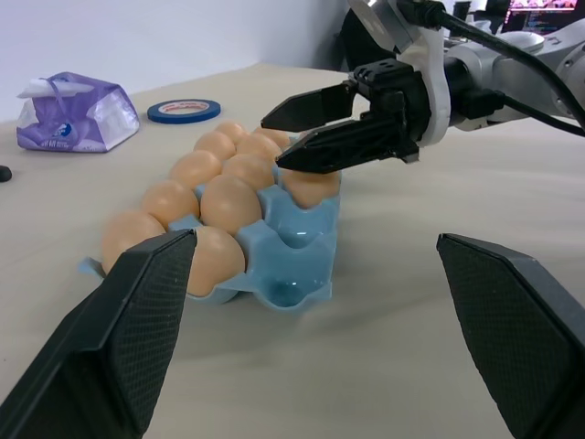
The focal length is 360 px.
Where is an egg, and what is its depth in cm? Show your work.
Location: (230, 203)
Edge pixels: (203, 194), (261, 216)
Apparent size = √((261 - 203)² + (216 - 194)²) = 62 px
True size ≈ 3.9 cm
Distance = focal length × true size / apparent size = 360 × 3.9 / 62 = 22.6 cm
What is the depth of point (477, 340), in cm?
8.2
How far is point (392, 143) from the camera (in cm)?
21.7
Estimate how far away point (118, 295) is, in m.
0.064
